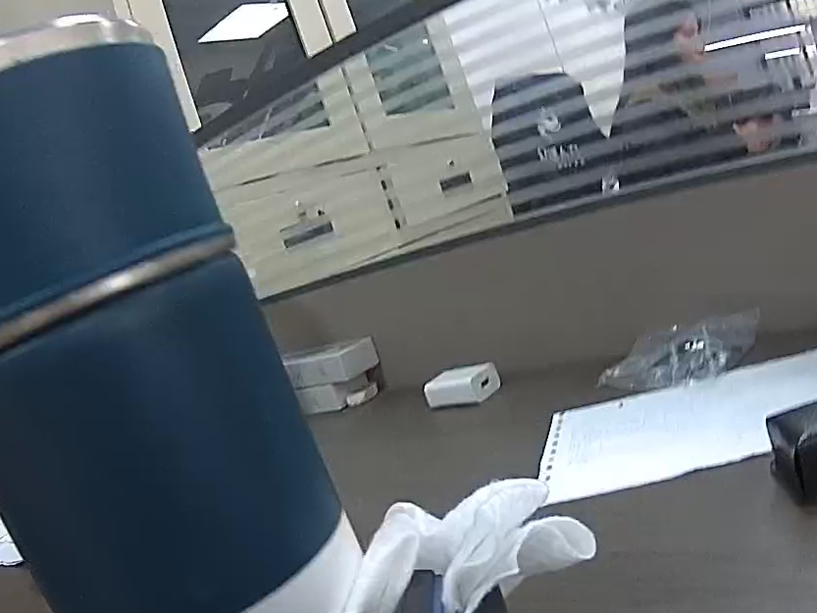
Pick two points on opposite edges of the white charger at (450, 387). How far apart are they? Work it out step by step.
Actual size ~ 6.4 cm
Edge pixels: (424, 392), (499, 380)
Size in the image = sqrt((499 - 424)**2 + (392 - 380)**2) = 76 px
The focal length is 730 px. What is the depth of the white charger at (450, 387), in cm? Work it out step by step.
Distance from the camera = focal length * actual size / size in the image = 730 * 6.4 / 76 = 61.5 cm
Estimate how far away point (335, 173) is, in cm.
69.1
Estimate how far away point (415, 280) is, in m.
0.68
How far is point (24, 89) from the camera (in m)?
0.09
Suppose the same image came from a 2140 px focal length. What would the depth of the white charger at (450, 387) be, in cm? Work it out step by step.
Distance from the camera = focal length * actual size / size in the image = 2140 * 6.4 / 76 = 180.2 cm
